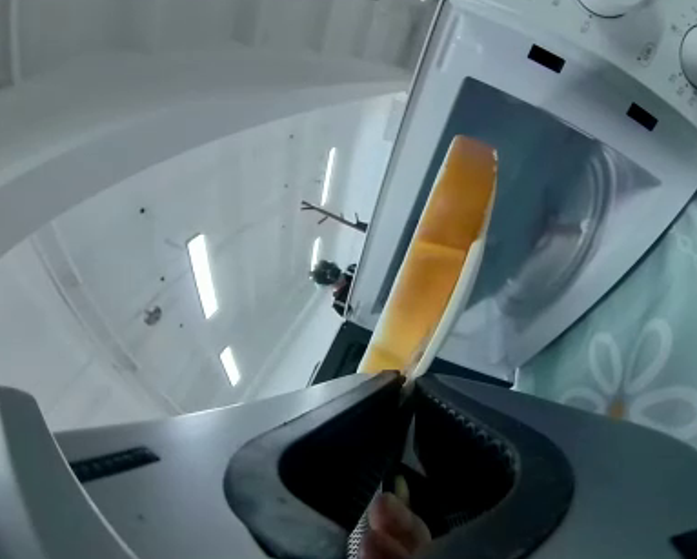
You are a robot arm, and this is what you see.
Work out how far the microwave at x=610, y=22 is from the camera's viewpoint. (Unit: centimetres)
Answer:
6
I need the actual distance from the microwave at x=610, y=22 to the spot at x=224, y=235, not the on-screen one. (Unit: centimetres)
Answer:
403
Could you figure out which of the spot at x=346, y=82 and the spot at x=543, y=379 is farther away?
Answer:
spot at x=346, y=82
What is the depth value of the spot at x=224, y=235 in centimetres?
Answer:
365
